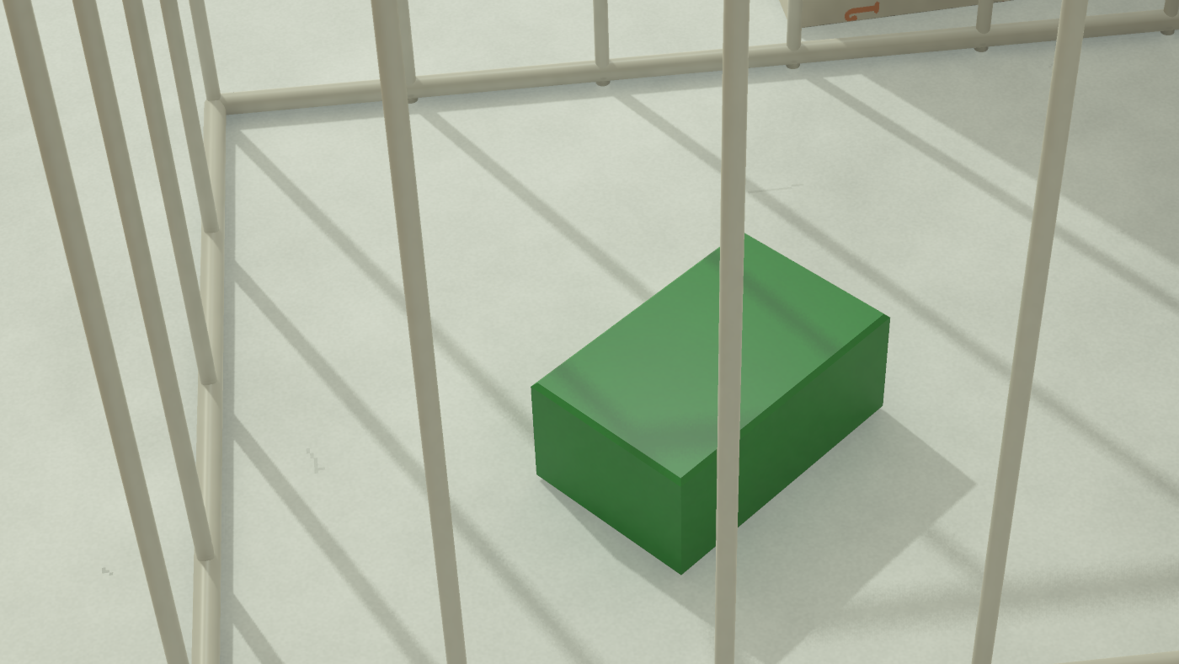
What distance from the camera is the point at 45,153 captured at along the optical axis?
30.0cm

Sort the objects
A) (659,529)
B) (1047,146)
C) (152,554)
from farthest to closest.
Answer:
(659,529), (152,554), (1047,146)

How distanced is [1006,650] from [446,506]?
0.12 meters

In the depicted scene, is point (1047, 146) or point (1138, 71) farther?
point (1138, 71)

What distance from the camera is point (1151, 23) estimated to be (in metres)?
0.54

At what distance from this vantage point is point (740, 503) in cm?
43.2

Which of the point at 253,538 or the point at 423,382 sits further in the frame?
the point at 253,538

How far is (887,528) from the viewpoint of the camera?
436 mm

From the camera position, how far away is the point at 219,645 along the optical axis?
0.41 m

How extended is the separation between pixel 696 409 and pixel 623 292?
0.07 metres

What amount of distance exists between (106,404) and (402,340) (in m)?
0.15

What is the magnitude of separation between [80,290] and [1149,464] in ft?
0.73

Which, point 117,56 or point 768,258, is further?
point 117,56

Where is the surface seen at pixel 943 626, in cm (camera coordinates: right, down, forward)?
(6.5, 5.4, 41.8)

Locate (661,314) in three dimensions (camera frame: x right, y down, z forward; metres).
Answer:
(0.014, -0.003, 0.443)

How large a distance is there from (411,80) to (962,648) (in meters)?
0.20

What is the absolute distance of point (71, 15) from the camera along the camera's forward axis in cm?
56.6

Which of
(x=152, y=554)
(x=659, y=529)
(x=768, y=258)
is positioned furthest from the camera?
(x=768, y=258)

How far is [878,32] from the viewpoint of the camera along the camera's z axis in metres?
0.55

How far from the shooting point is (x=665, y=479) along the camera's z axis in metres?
0.41

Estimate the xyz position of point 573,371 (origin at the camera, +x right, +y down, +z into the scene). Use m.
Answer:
(-0.003, 0.007, 0.432)

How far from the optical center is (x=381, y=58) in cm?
29.6

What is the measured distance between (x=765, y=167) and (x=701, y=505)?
11.9 centimetres
